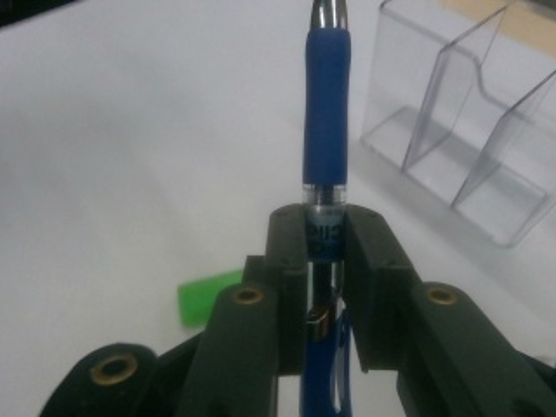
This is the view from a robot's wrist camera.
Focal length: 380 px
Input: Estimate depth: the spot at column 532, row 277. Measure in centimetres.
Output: 21.6
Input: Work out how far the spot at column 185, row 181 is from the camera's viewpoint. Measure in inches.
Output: 10.7
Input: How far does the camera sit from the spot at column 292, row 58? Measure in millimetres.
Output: 342
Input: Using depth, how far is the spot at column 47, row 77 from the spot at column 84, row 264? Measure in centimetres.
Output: 20.6
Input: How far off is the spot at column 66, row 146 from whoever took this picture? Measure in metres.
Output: 0.295
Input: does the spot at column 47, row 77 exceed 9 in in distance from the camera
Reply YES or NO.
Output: YES
